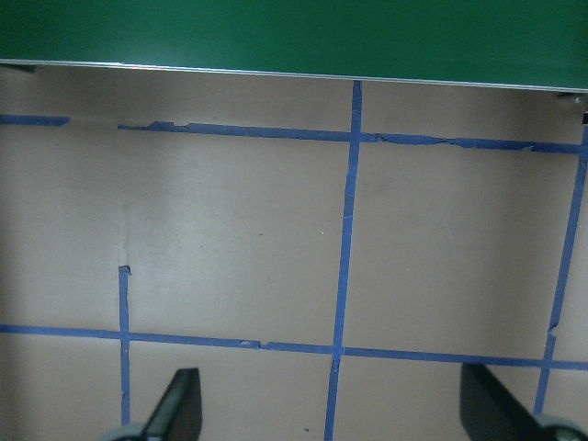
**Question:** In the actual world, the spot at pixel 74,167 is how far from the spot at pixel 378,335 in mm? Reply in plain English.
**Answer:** The 3D distance between the spot at pixel 74,167 and the spot at pixel 378,335 comes to 384 mm.

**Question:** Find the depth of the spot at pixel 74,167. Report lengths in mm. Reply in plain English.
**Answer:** Looking through the camera, the spot at pixel 74,167 is about 460 mm away.

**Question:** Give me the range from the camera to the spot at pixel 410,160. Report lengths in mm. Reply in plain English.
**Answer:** The spot at pixel 410,160 sits 447 mm from the camera.

